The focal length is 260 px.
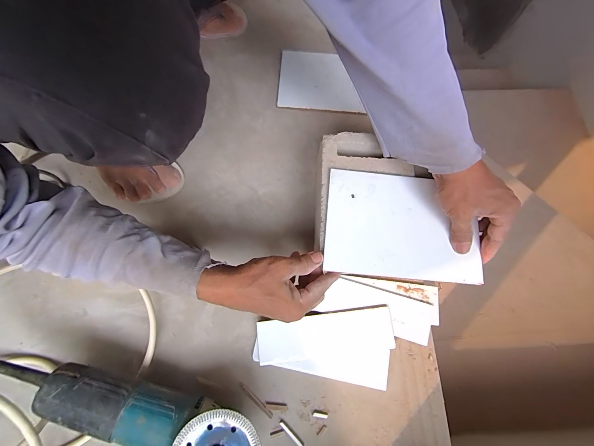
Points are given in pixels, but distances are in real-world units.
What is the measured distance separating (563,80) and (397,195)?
1121 millimetres

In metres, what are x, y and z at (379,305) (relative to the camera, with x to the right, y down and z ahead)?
(0.127, 0.126, 0.401)

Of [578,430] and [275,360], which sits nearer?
[275,360]

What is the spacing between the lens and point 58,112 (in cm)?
12.6

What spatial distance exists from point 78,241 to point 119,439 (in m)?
0.23

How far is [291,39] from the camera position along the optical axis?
58.1 centimetres

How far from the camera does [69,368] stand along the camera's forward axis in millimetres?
316

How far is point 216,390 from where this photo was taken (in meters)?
0.37

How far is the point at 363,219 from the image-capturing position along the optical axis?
0.35 m

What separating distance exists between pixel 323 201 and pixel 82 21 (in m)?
0.28

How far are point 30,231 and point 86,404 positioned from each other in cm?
21.0

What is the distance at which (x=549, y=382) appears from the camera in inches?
21.54

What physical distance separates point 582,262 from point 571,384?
0.27 m

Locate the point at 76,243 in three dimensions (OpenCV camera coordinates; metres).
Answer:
(-0.206, 0.019, 0.246)

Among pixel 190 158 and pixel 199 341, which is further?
pixel 190 158

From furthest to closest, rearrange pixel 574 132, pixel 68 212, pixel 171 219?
pixel 574 132 > pixel 171 219 > pixel 68 212

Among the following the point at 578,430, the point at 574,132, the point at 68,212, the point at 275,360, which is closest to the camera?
the point at 68,212

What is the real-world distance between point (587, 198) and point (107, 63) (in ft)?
4.50

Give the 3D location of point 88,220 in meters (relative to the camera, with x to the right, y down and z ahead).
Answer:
(-0.205, -0.002, 0.260)

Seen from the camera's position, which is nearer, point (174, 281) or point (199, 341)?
point (174, 281)

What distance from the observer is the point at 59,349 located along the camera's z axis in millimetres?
374

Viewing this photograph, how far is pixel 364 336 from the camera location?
393 millimetres

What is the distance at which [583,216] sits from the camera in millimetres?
945
